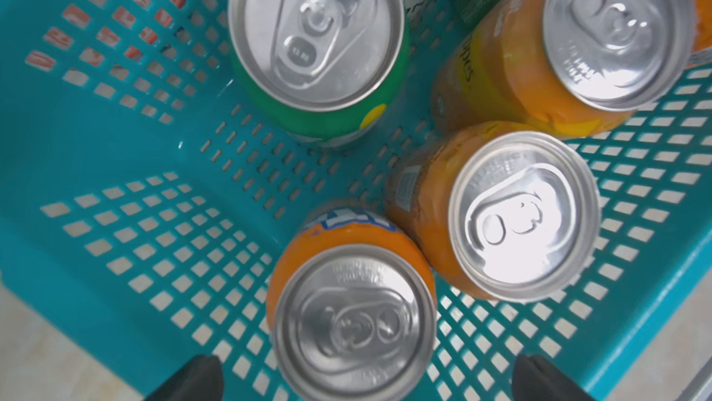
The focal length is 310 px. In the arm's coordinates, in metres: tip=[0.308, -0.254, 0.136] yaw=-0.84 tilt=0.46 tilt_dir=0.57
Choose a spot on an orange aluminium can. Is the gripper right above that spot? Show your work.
Orange aluminium can: pixel (355, 329)
Spot straight below the gripper: (355, 347)
Gap right in the image ≈ 0.000 m
Gap up in the image ≈ 0.006 m
Image right, in the arm's axes = (cos(yaw), sin(yaw)) = (cos(-0.84), sin(-0.84)) = (0.667, -0.745)
Image up, in the arm's axes = (-sin(yaw), cos(yaw)) = (0.745, 0.667)
Move = gap right * image right + gap up * image up = 0.000 * (0.667, -0.745) + 0.006 * (0.745, 0.667) = (0.004, 0.004) m
New position = tip + move = (0.308, -0.254) + (0.004, 0.004) = (0.312, -0.250) m
Distance to move = sqrt(0.004^2 + 0.004^2) = 0.006 m
Lined up (within 0.02 m)? 0.006 < 0.02, so yes
